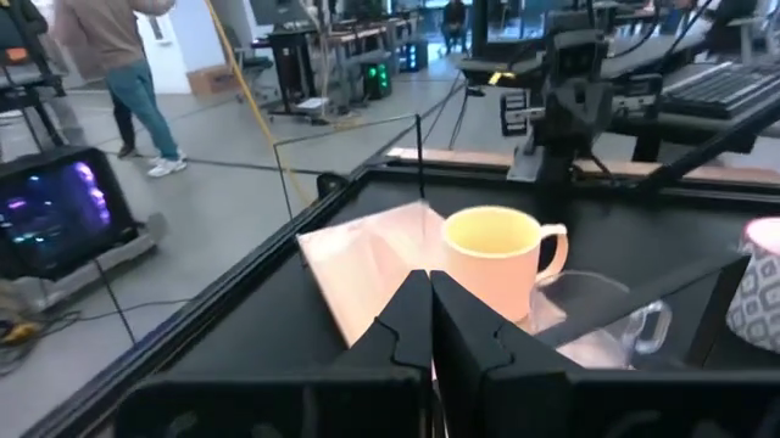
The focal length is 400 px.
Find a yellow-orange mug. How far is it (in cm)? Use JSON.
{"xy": [494, 258], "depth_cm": 31.7}
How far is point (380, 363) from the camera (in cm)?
5.9
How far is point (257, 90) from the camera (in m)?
5.802
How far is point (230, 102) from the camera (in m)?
6.111
